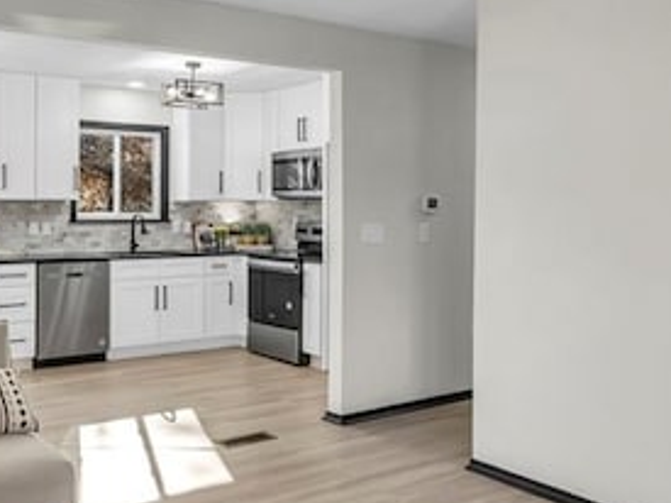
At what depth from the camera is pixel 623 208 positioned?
3580 millimetres

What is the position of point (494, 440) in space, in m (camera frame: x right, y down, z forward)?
(0.79, 0.96, 4.19)

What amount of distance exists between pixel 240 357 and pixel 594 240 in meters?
3.96

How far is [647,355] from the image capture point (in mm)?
3524

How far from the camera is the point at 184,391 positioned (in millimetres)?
5623

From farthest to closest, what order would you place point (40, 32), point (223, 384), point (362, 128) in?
point (223, 384) → point (362, 128) → point (40, 32)

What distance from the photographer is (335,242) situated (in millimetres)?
4887

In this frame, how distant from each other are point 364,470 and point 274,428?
0.86m

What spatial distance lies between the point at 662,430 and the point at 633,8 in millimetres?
1793

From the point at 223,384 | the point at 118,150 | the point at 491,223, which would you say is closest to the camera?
the point at 491,223

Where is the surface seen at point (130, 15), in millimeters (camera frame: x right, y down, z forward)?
(-1048, -1202, 3806)

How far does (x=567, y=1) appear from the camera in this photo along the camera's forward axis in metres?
3.76

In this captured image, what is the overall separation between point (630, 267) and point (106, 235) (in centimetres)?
505

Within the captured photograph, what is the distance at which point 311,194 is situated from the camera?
22.9 feet

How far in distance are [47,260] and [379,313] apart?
116 inches

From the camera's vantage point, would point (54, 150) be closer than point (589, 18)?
No

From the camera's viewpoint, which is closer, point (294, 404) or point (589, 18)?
point (589, 18)

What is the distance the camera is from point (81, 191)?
23.2ft

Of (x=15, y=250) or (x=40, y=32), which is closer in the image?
(x=40, y=32)

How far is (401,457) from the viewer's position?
4369mm

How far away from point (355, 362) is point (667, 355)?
6.43ft

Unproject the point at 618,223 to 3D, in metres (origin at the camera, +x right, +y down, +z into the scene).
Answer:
(1.22, -0.13, 3.60)

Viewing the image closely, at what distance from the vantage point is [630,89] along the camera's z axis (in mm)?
3527
